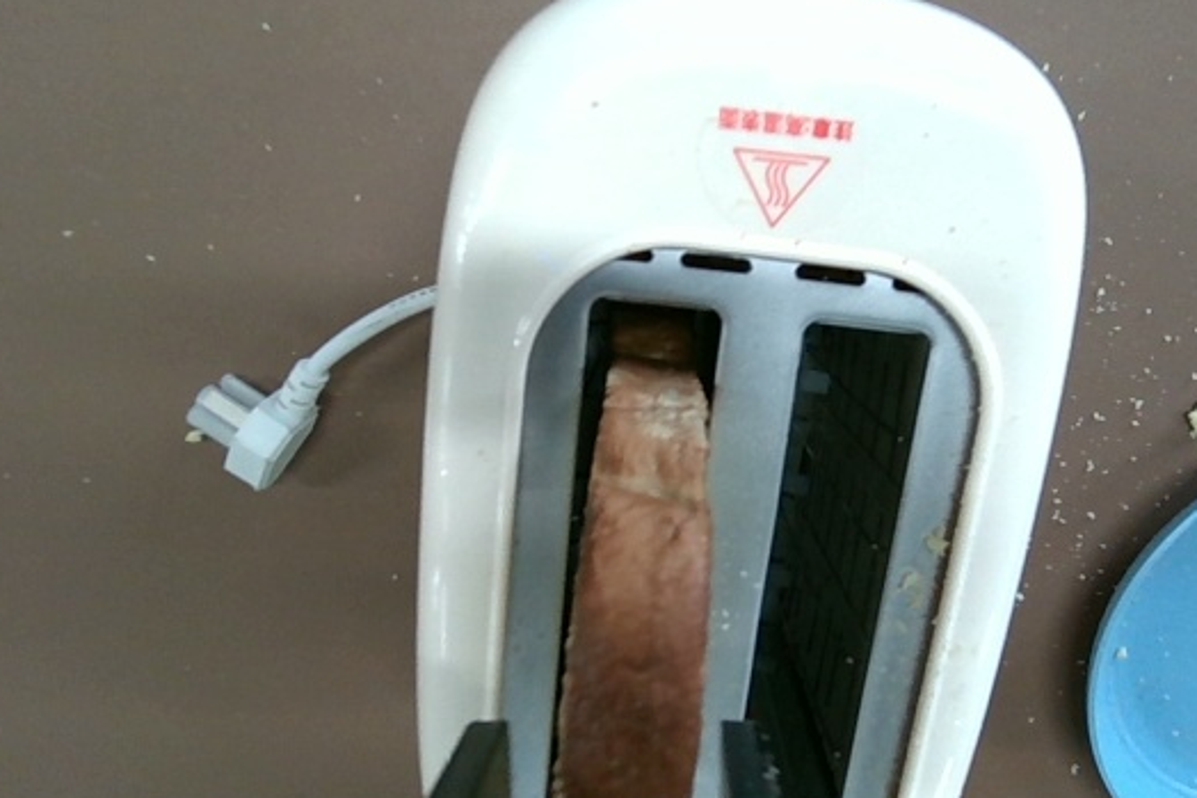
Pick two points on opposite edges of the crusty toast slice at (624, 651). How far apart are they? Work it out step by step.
Actual size ≈ 1.8 cm
Edges: (567, 647), (704, 657)
Size in the image = √((704 − 567)² + (657 − 647)²) = 137 px
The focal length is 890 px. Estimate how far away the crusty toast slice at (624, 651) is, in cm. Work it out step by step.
Depth = focal length × actual size / size in the image = 890 × 1.8 / 137 = 11.7 cm
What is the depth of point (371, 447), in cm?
33.4
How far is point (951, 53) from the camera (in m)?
0.158
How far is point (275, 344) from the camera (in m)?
0.323
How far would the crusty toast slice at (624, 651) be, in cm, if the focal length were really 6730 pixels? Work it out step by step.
Depth = focal length × actual size / size in the image = 6730 × 1.8 / 137 = 88.4 cm
